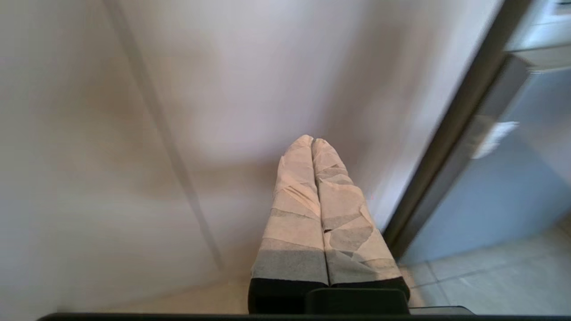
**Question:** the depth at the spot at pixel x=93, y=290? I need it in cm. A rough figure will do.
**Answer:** Somewhere near 81 cm.

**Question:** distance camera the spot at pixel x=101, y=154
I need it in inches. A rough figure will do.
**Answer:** Looks like 18 in.

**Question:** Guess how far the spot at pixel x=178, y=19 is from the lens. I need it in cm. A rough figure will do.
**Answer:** Looks like 33 cm.

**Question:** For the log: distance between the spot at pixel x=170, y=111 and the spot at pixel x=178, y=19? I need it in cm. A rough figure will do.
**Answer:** It comes to 14 cm.

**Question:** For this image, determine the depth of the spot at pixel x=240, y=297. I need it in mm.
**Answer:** The camera is 964 mm from the spot at pixel x=240, y=297.

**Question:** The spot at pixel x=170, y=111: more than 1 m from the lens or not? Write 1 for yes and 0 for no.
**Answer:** 0

